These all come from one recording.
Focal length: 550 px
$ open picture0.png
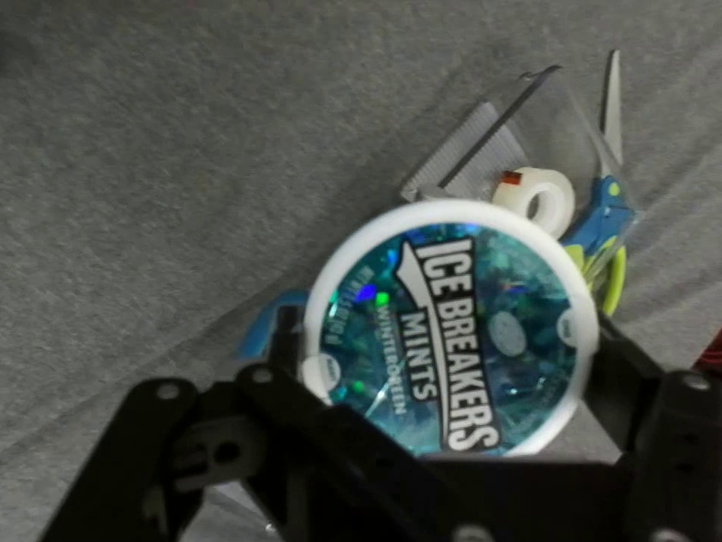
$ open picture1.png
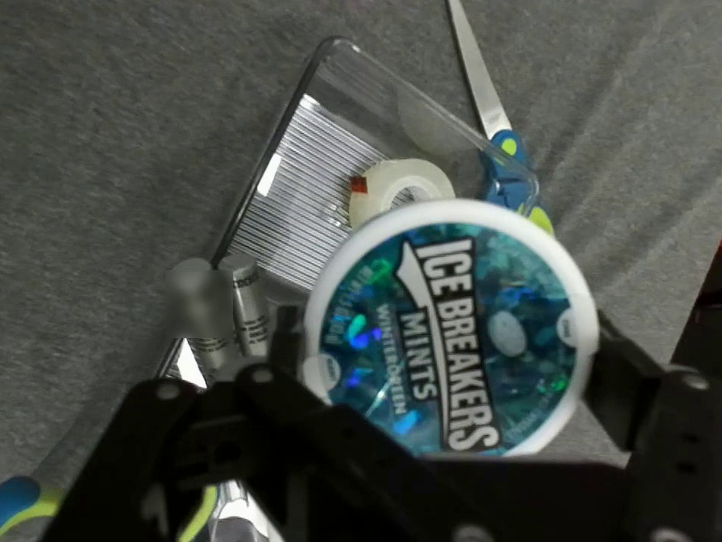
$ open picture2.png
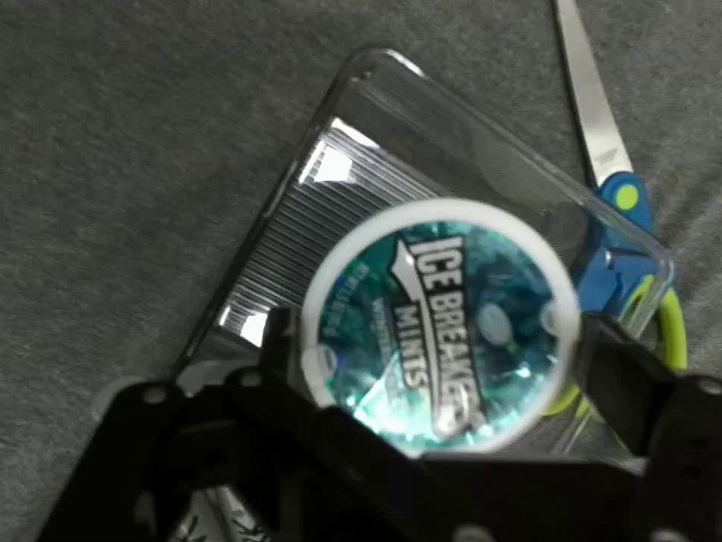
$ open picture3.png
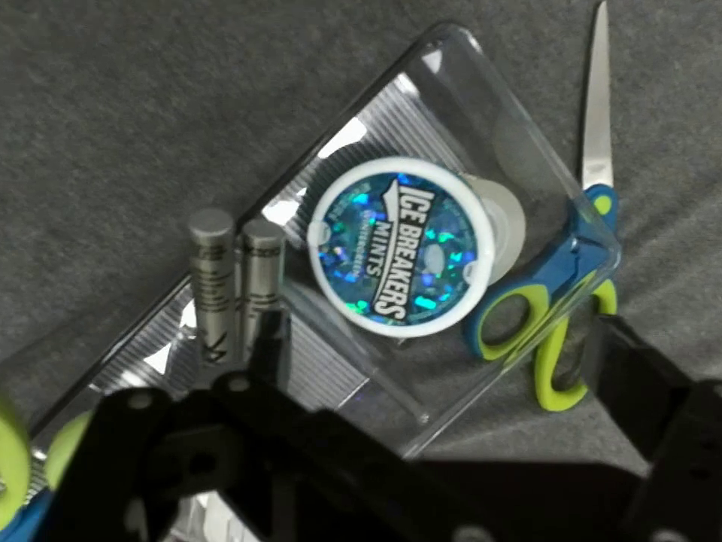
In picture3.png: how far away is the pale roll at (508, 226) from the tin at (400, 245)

2.2 inches

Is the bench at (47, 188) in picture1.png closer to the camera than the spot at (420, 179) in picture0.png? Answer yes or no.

Yes

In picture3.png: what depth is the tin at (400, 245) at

9.2 inches

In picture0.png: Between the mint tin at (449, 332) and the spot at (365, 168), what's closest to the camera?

The mint tin at (449, 332)

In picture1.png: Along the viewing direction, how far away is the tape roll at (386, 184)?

10.6 inches

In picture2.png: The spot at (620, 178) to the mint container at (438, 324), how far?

5.0 inches

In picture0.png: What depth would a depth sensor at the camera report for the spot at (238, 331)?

13.1 inches

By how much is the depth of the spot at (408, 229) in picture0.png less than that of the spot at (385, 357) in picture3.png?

5.6 inches

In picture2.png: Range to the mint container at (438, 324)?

6.2 inches

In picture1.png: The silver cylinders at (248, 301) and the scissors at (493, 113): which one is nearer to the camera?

The silver cylinders

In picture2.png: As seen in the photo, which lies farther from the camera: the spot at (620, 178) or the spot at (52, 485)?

The spot at (620, 178)

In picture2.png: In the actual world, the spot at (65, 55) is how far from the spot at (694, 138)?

10.0 inches

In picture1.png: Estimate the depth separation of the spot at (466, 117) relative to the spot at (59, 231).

3.2 inches

